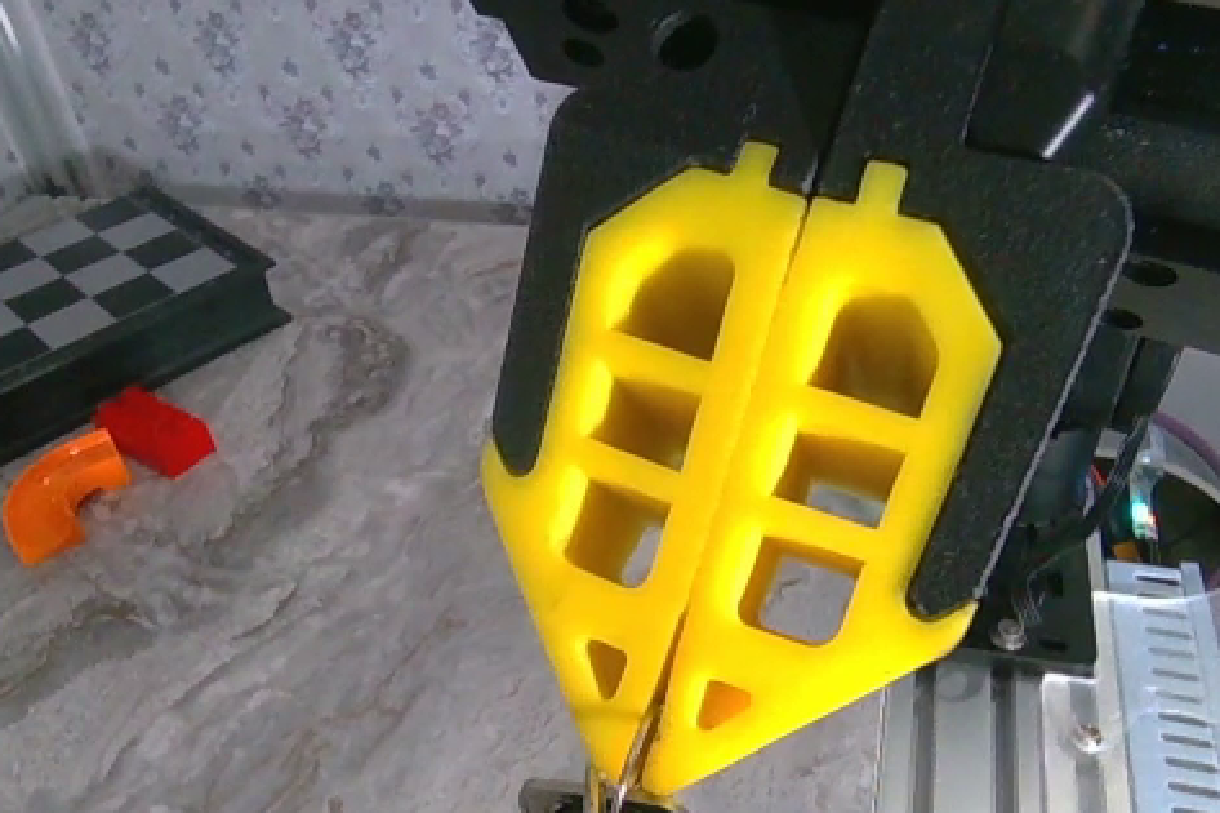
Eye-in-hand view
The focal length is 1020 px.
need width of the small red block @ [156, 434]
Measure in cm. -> That'd be about 3.3 cm.
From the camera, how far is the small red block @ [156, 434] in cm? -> 54.2 cm from the camera.
